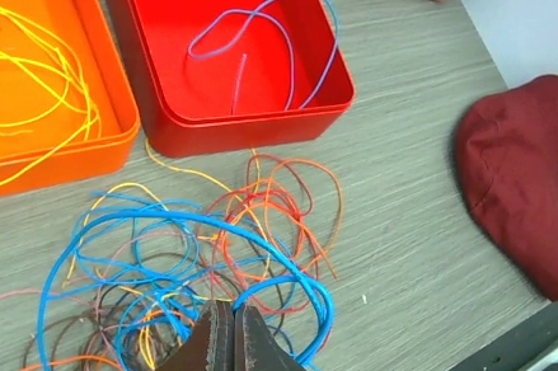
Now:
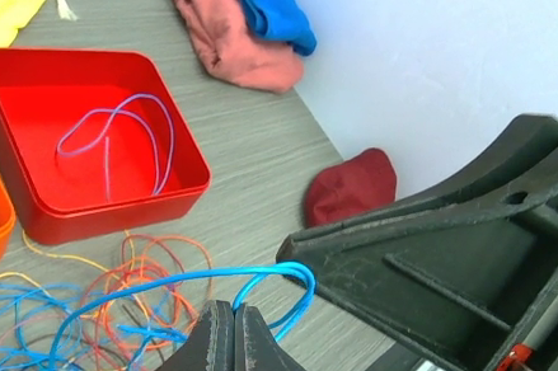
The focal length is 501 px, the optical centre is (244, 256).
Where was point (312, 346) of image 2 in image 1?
[443, 300]
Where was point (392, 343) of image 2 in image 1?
[538, 309]
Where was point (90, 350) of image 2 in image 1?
[205, 274]
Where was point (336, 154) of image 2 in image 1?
[500, 79]
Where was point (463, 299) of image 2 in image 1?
out of view
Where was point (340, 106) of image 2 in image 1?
[513, 20]
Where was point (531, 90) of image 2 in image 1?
out of view
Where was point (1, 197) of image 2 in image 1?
[127, 100]
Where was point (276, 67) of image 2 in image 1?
out of view
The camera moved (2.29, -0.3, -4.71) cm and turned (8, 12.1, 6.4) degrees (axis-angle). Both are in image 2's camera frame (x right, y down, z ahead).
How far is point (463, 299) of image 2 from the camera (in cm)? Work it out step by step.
Same point in image 1: out of view, so can't triangulate
Estimated depth ≈ 17.4 cm
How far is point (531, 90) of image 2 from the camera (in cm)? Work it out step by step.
Same point in image 1: out of view, so can't triangulate
Estimated depth ≈ 60.6 cm
